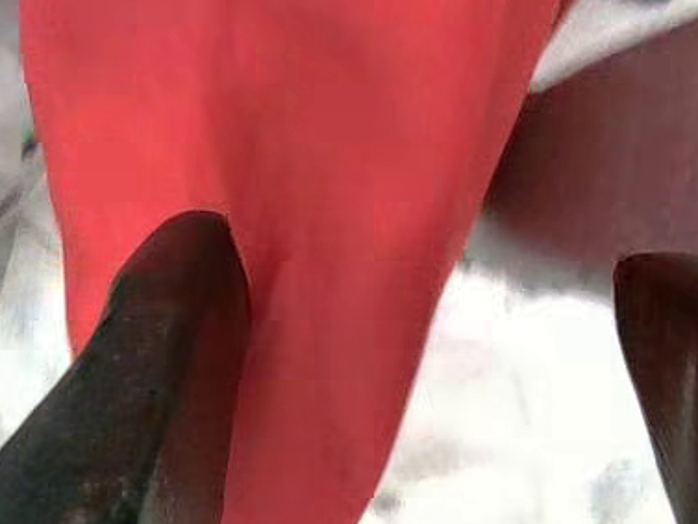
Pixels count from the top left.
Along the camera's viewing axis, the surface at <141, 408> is 62 millimetres out.
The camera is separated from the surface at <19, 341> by 712 millimetres.
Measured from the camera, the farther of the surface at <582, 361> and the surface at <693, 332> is the surface at <582, 361>.
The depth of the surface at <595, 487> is 657 millimetres.
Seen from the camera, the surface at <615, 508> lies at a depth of 657 millimetres.
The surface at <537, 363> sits 650 millimetres from the camera.
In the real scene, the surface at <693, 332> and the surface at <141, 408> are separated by 54 millimetres, point to point.
